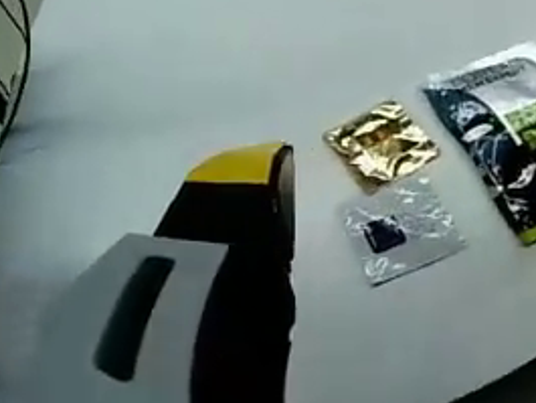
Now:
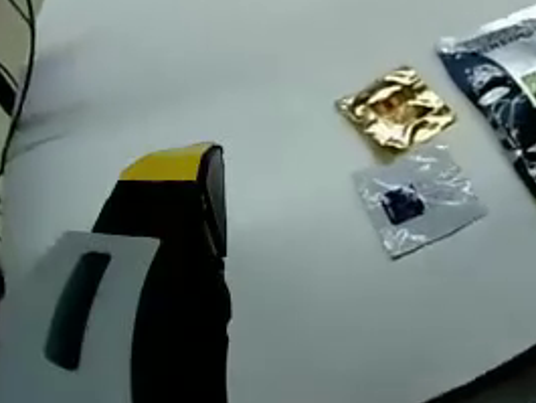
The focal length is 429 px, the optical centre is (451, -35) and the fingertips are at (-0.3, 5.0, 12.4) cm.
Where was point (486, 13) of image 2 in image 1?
[472, 51]
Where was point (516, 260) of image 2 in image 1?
[495, 291]
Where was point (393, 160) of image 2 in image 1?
[376, 191]
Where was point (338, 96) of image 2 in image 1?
[326, 127]
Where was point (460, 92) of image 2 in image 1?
[444, 127]
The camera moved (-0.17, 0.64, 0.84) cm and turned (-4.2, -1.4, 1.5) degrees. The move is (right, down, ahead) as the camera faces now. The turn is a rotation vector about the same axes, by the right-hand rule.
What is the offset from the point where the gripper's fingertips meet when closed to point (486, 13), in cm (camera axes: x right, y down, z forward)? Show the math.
Match in image 1: (472, 51)
Lens distortion: small
Without the rotation = (472, 51) rotated by (4.2, 1.4, -1.5) degrees = (484, 18)
Disparity in y = 18 - 13 = 5 px, too small to triangulate
Estimated depth ~ 37.0 cm
Right of the camera = (x - centre x) * depth / focal length = (486 - 451) * 37.0 / 429 = 3.0 cm
Down from the camera = (y - centre y) * depth / focal length = (13 - (-35)) * 37.0 / 429 = 4.1 cm
From the fingertips = (right, down, depth) - fingertips = (3.0, 4.1, 37.0) - (-0.3, 5.0, 12.4) = (3.3, -0.9, 24.6) cm
Would the fingertips close on that exact spot? no
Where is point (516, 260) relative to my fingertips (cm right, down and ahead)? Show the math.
Match in image 1: (495, 291)
Lens distortion: too large to triangulate
Estimated depth ~ 19.9 cm
Right of the camera ~ 3.7 cm
Down from the camera ~ 16.7 cm
From the fingertips = (right, down, depth) - fingertips = (3.7, 16.7, 19.9) - (-0.3, 5.0, 12.4) = (4.0, 11.7, 7.5) cm
Would the fingertips close on that exact spot? no
